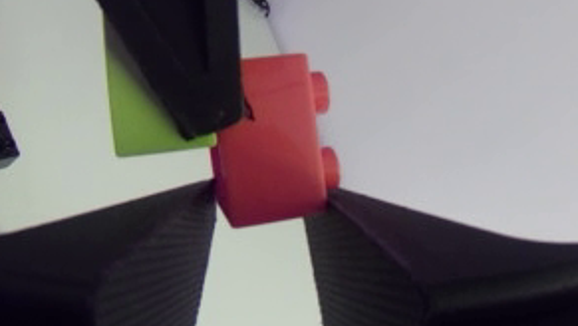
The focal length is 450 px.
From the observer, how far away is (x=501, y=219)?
599 millimetres

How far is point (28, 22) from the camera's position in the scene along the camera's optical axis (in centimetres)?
31.0

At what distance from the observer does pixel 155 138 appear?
7.5 centimetres

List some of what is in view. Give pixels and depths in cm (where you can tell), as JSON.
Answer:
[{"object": "red brick", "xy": [277, 144], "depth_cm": 9.4}, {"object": "green brick", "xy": [145, 104]}]

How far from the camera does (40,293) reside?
4.3cm

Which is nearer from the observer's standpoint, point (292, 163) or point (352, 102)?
point (292, 163)

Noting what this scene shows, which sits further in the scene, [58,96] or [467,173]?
[467,173]

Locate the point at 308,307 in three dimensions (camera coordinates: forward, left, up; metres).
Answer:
(0.482, -0.023, -0.160)

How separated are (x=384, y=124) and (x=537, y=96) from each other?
0.250 metres

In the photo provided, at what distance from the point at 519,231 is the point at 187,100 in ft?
2.066

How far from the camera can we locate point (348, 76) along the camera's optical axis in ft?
2.522

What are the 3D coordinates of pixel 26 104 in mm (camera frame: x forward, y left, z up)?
(281, 185, 34)

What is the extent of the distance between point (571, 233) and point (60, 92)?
2.069ft

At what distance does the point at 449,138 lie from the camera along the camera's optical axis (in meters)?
0.659

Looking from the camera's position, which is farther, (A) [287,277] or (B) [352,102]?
(B) [352,102]

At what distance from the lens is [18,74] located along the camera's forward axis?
0.930 ft

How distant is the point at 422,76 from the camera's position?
697 mm

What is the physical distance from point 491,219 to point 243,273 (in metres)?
0.383
